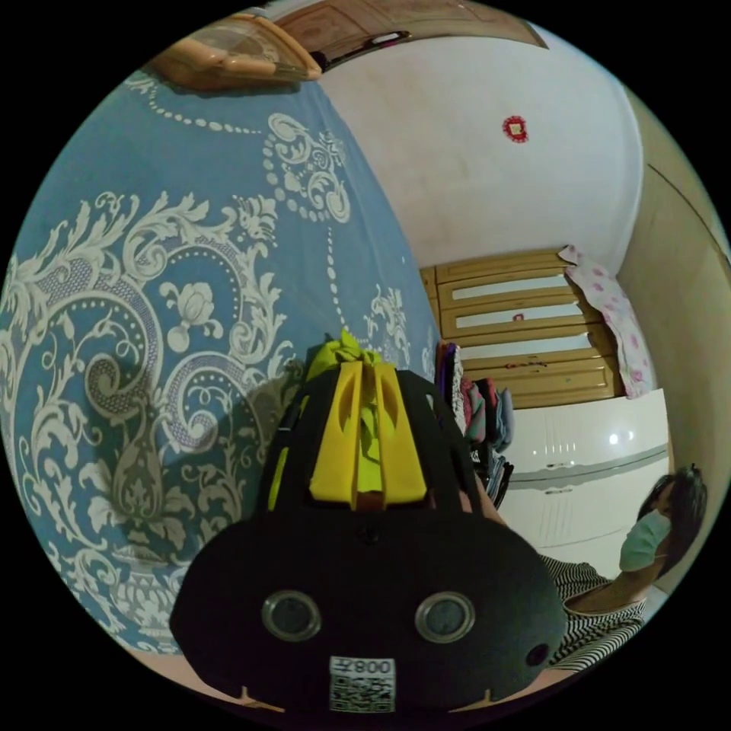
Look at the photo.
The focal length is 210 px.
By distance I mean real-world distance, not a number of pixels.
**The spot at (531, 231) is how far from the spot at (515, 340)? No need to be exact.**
approx. 1.46 m

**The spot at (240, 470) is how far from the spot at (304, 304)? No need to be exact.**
approx. 0.21 m

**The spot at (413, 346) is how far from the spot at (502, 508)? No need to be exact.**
approx. 1.60 m

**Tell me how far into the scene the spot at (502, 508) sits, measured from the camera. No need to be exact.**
approx. 1.29 m

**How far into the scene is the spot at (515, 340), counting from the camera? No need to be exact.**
approx. 1.84 m

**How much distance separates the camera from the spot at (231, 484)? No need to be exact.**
approx. 0.16 m

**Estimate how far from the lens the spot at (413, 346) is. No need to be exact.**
approx. 0.70 m

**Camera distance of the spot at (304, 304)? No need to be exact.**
approx. 0.27 m

